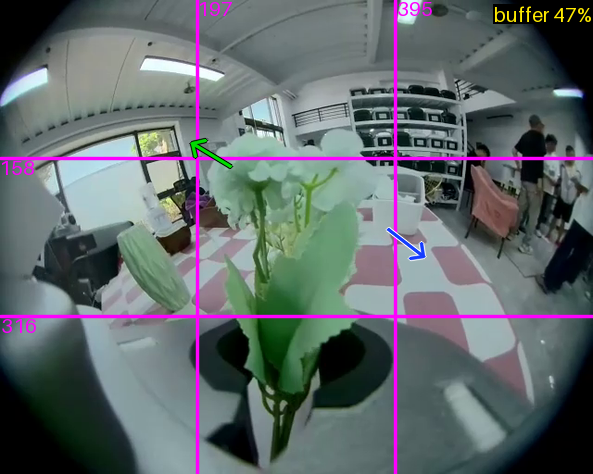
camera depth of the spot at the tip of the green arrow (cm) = 245
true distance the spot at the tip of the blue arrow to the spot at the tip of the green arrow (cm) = 402
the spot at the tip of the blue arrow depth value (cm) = 16
